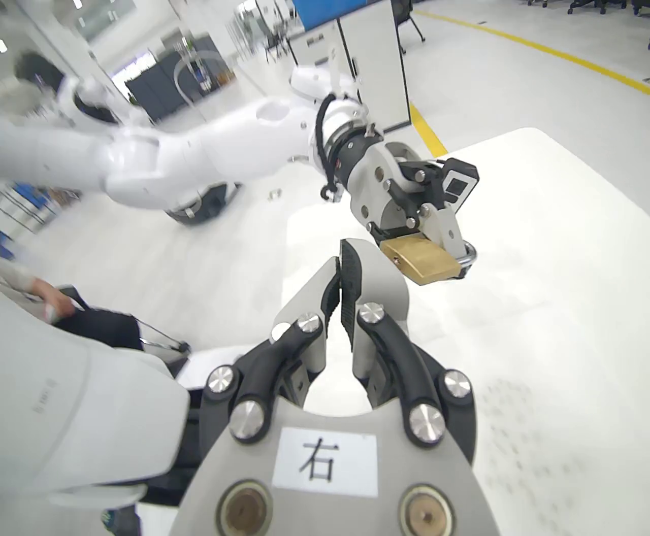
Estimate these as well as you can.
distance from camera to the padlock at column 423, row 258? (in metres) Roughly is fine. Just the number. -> 0.16
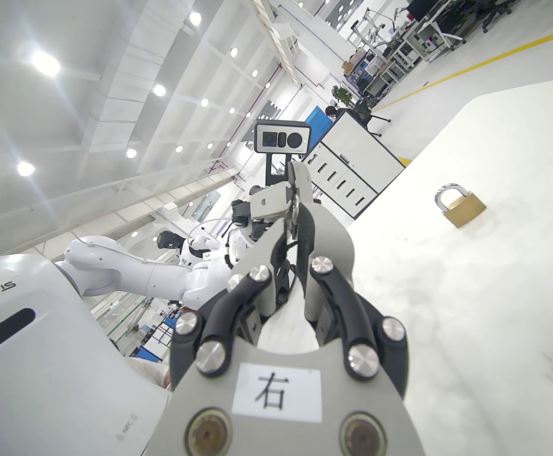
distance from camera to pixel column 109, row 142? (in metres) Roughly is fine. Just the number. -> 3.22
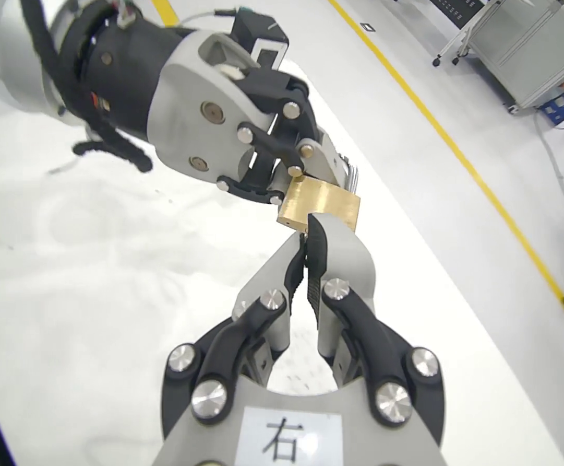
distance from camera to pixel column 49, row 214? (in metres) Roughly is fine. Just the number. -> 0.31
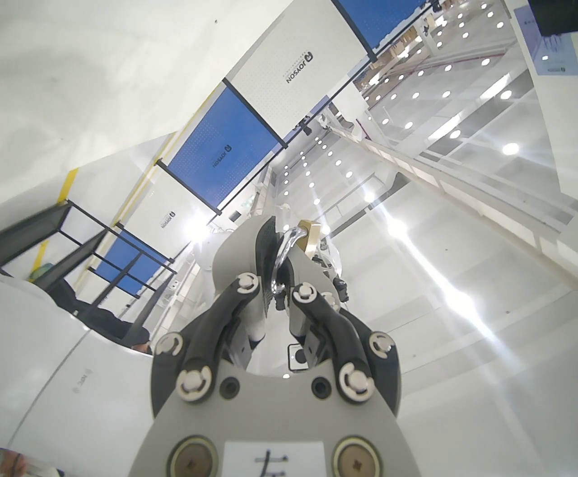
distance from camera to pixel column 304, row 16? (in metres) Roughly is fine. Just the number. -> 2.31
